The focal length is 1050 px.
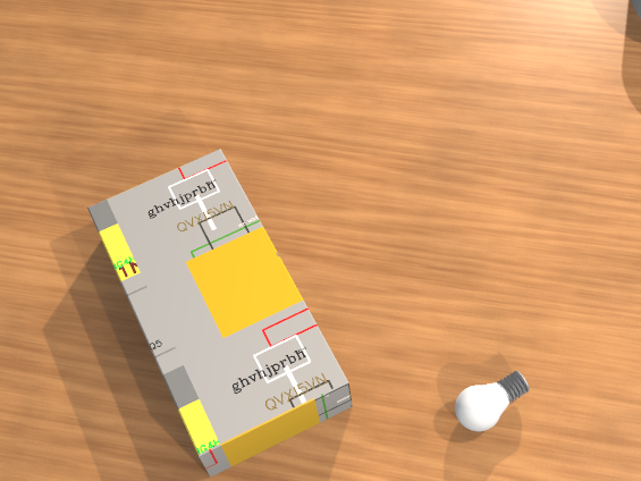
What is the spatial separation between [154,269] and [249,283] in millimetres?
56

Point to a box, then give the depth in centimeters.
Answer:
(220,312), 59.0 centimeters

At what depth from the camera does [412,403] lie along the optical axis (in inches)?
23.33

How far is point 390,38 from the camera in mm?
728

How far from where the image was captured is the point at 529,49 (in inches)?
28.06

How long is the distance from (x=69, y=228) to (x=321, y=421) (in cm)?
21.0

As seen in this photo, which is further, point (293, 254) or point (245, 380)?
point (293, 254)

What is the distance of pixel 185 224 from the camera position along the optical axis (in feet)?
2.039

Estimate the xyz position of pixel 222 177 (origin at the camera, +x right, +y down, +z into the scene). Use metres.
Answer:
(-0.059, -0.038, 0.636)

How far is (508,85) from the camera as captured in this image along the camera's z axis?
0.699 metres

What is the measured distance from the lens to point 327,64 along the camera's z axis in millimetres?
721

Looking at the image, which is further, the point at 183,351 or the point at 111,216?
the point at 111,216

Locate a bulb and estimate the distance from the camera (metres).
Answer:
(488,402), 0.564 metres

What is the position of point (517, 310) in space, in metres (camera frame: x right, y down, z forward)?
(0.116, 0.041, 0.616)

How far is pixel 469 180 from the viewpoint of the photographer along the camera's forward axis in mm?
664

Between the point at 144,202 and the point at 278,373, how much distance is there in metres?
0.141

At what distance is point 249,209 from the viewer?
62.3cm

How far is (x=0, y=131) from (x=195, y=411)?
271mm
